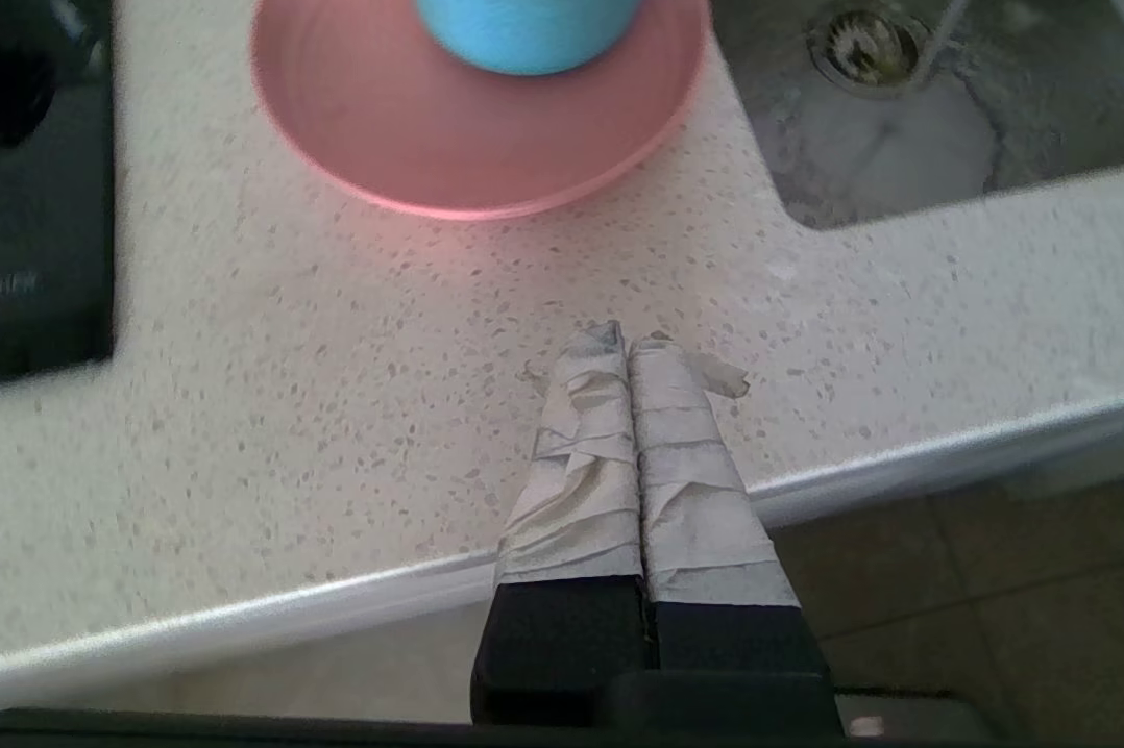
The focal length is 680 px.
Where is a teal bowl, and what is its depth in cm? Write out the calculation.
Location: (515, 36)
Edge pixels: (433, 37), (620, 37)
Span in pixels = 620 − 433 = 187 px
Actual span ≈ 8.1 cm
Distance = focal length × actual span / span in pixels = 680 × 8.1 / 187 = 29.5 cm
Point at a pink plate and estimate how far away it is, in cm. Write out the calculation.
Location: (450, 141)
Edge pixels: (267, 109), (685, 109)
Span in pixels = 685 − 267 = 418 px
Actual span ≈ 16.5 cm
Distance = focal length × actual span / span in pixels = 680 × 16.5 / 418 = 26.8 cm
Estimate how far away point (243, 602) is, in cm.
24.0
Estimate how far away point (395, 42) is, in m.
0.308
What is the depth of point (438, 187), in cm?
27.8
